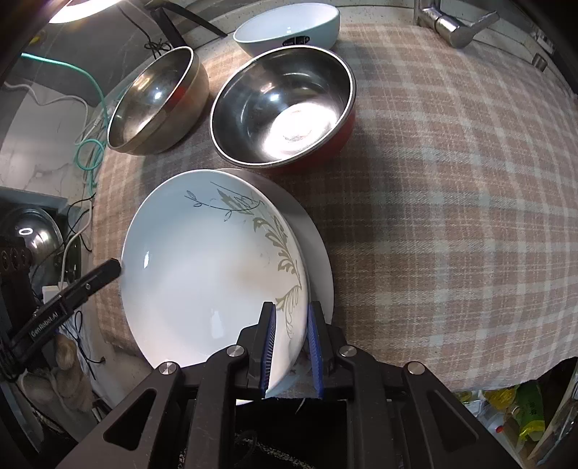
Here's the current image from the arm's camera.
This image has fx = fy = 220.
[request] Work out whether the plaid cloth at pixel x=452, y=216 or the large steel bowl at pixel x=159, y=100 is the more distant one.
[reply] large steel bowl
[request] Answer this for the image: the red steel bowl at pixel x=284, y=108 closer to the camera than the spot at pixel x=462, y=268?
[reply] No.
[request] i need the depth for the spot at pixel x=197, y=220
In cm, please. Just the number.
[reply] 17
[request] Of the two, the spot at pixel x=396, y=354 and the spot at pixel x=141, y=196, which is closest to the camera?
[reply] spot at pixel x=396, y=354
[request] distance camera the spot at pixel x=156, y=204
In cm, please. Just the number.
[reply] 16
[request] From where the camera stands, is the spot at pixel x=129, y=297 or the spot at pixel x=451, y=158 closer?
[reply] spot at pixel x=451, y=158
